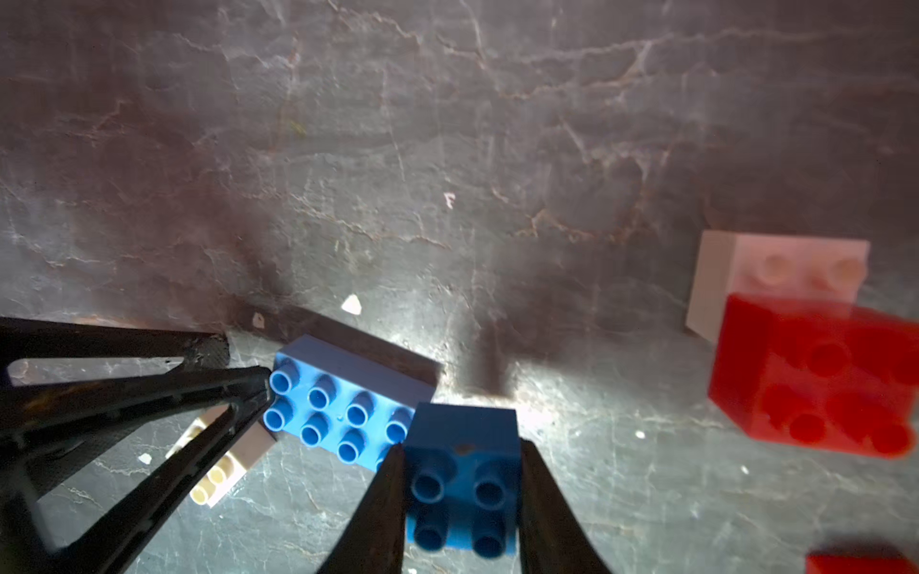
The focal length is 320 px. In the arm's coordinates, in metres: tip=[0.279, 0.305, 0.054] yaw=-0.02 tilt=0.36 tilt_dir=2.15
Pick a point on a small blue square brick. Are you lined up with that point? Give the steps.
Small blue square brick: at (462, 492)
Where the gripper would land: (455, 465)
Error right in the picture ≈ 0.003 m
Error up in the picture ≈ -0.001 m
Picture right, in the arm's axes = (cos(yaw), sin(yaw)) = (cos(-0.02), sin(-0.02)) = (1.000, -0.020)
Picture up, in the arm's axes = (-sin(yaw), cos(yaw)) = (0.020, 1.000)
Move = error right · picture right + error up · picture up = 0.003 · (1.000, -0.020) + (-0.001) · (0.020, 1.000) = (0.003, -0.001) m
Goal = tip + move = (0.279, 0.305) + (0.003, -0.001) = (0.282, 0.304) m
Distance to move = √(0.003² + (-0.001)²) = 0.003 m
Lined up (within 0.02 m)? 0.003 < 0.02, so yes
